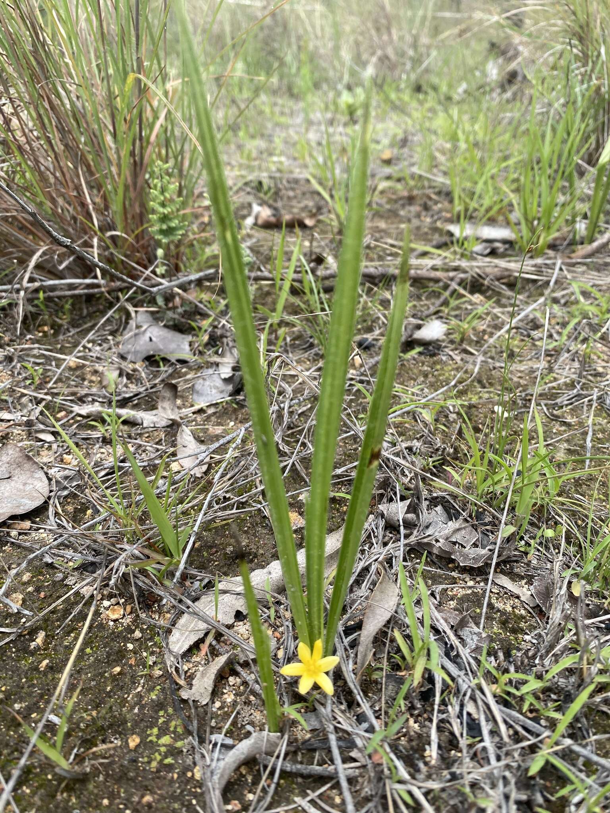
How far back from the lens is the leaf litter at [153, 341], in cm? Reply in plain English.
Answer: It's 47.5 cm away.
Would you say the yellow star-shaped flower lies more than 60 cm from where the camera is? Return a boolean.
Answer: False
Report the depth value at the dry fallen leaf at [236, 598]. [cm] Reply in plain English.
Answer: It's roughly 31.9 cm from the lens.
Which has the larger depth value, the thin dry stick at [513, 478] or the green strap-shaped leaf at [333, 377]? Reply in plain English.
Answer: The thin dry stick is farther.
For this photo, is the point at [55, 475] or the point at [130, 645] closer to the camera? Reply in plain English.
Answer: The point at [130, 645] is in front.
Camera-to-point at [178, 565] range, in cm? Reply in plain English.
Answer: It's about 33.0 cm away.
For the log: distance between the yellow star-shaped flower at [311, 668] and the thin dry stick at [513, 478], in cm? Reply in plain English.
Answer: Roughly 13.5 cm.
